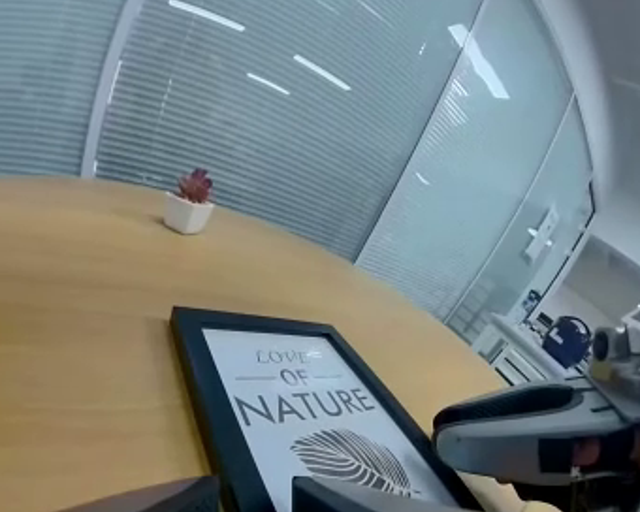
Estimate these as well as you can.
- What's the z-distance of the spot at pixel (53, 110) from the camera?
- 57.2 centimeters
- small potted plant visible?
- yes
